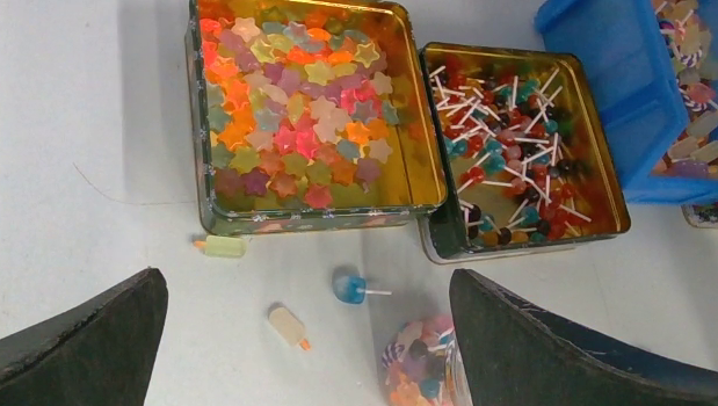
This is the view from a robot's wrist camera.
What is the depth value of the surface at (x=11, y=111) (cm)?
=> I'd estimate 30.8 cm.
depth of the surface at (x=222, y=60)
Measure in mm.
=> Estimated at 368 mm.
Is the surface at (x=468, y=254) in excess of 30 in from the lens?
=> no
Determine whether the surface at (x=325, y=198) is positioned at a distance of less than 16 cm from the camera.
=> no
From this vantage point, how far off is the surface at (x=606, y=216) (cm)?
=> I'd estimate 45.0 cm.
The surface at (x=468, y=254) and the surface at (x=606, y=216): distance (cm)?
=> Approximately 14.8 cm.
